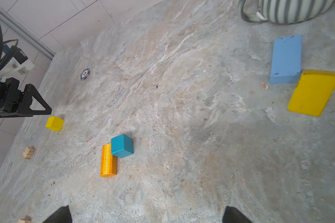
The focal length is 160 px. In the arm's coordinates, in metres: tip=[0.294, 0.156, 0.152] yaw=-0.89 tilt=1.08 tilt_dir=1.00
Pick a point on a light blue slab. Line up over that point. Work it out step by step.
Light blue slab: at (286, 58)
Going straight down, the gripper lands at: (199, 220)
Gap right in the image ≈ 0.147 m
Gap up in the image ≈ 0.168 m
Image right, in the arm's axes = (cos(yaw), sin(yaw)) = (cos(-0.89), sin(-0.89)) = (0.629, -0.777)
Image up, in the arm's axes = (-sin(yaw), cos(yaw)) = (0.777, 0.629)
Move = gap right * image right + gap up * image up = 0.147 * (0.629, -0.777) + 0.168 * (0.777, 0.629) = (0.223, -0.009) m
New position = tip + move = (0.294, 0.156) + (0.223, -0.009) = (0.517, 0.147) m
Length of the move = sqrt(0.223^2 + (-0.009)^2) = 0.223 m
Lined up before moving (within 0.02 m)? 0.223 >= 0.02, so no
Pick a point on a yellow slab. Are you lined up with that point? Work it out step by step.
Yellow slab: at (313, 92)
Going straight down, the gripper lands at: (199, 220)
Gap right in the image ≈ 0.150 m
Gap up in the image ≈ 0.113 m
Image right, in the arm's axes = (cos(yaw), sin(yaw)) = (cos(-0.89), sin(-0.89)) = (0.629, -0.777)
Image up, in the arm's axes = (-sin(yaw), cos(yaw)) = (0.777, 0.629)
Move = gap right * image right + gap up * image up = 0.150 * (0.629, -0.777) + 0.113 * (0.777, 0.629) = (0.182, -0.045) m
New position = tip + move = (0.294, 0.156) + (0.182, -0.045) = (0.476, 0.111) m
Length of the move = sqrt(0.182^2 + (-0.045)^2) = 0.187 m
Lined up (within 0.02 m)? 0.187 >= 0.02, so no
